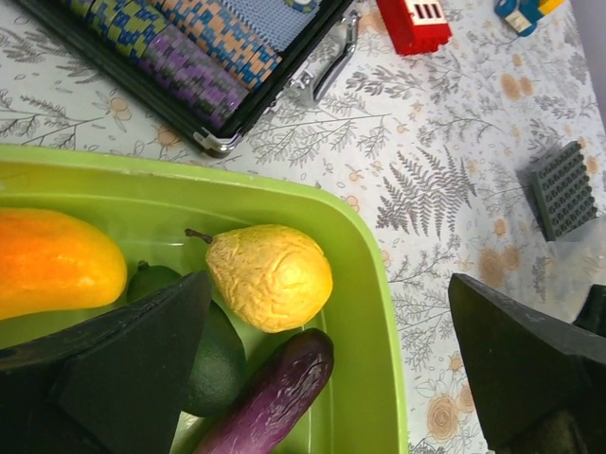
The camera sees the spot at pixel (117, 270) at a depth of 23.5 centimeters.
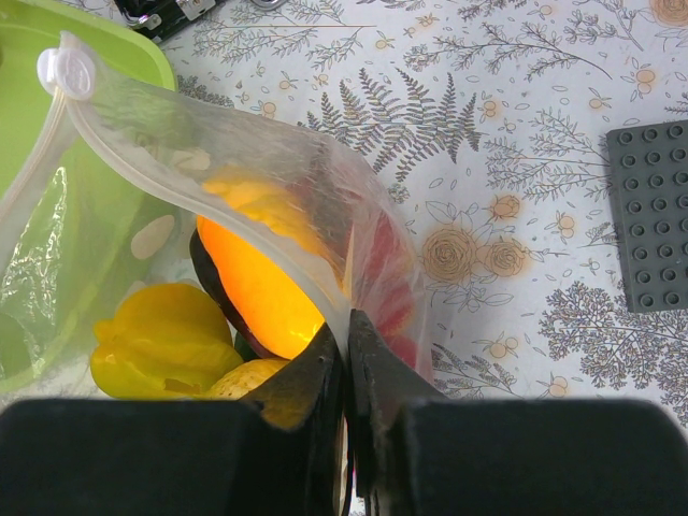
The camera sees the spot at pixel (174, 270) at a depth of 26.0 centimeters.
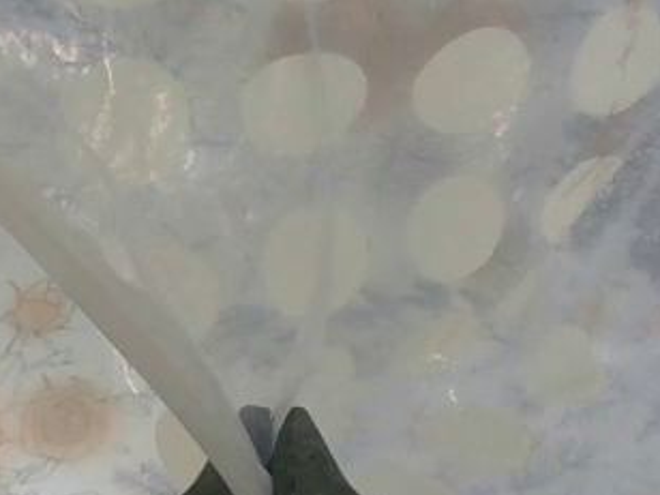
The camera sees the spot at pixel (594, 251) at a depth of 31.0 centimeters.
